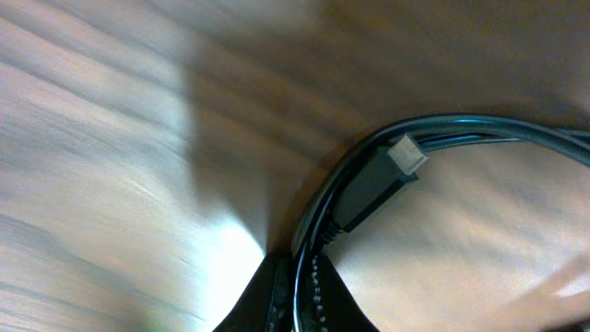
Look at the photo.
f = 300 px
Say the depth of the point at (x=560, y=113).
around 3 inches
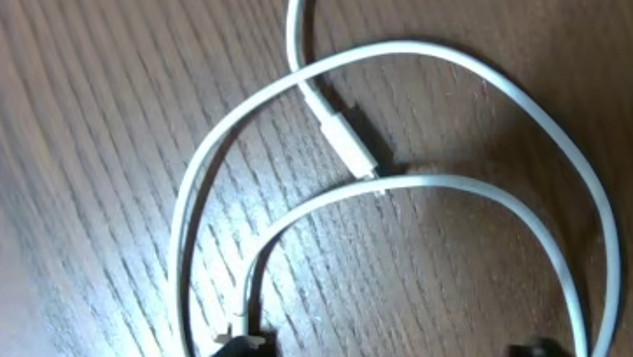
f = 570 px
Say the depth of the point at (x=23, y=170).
around 7 inches
